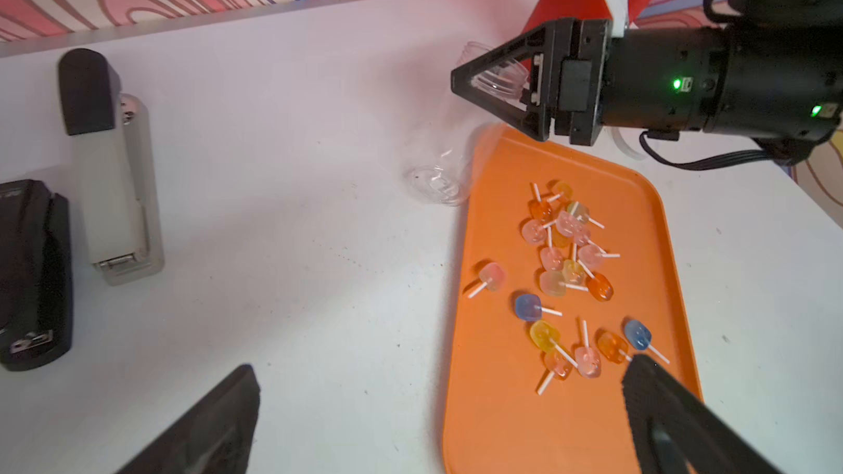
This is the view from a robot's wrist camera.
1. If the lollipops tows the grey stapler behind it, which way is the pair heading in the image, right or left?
Right.
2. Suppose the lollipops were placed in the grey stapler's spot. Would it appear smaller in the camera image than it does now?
No.
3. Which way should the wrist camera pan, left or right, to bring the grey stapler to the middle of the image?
Left.
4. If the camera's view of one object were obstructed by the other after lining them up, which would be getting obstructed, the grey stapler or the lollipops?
The lollipops.
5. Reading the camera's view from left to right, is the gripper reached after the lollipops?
No.
